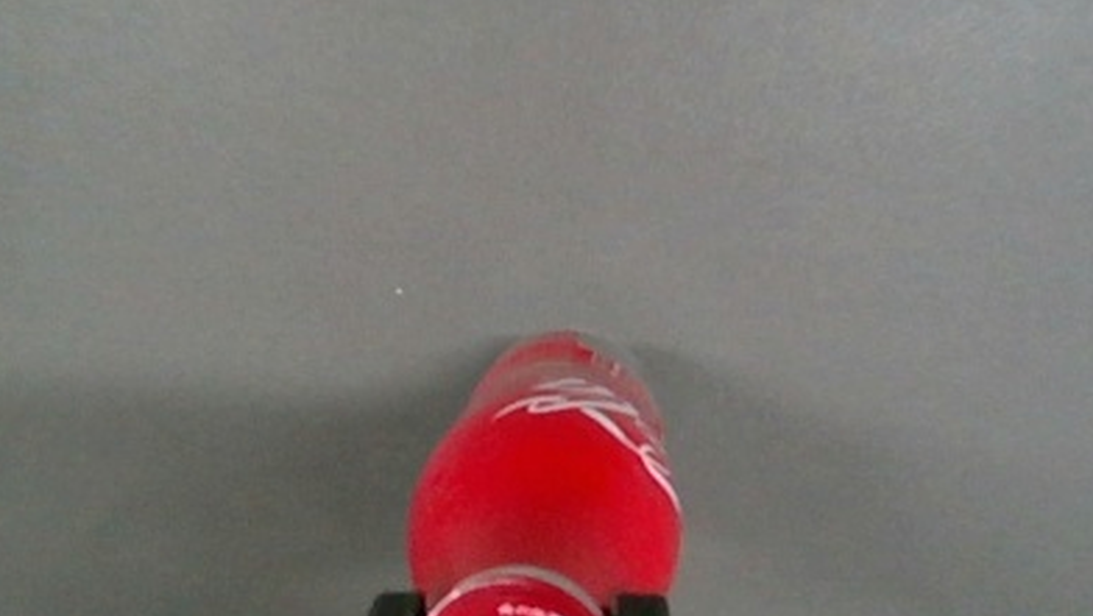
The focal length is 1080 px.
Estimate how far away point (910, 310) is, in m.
0.34
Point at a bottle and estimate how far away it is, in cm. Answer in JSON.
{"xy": [545, 505], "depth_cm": 17.3}
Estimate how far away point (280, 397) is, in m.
0.34
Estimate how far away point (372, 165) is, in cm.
33.8
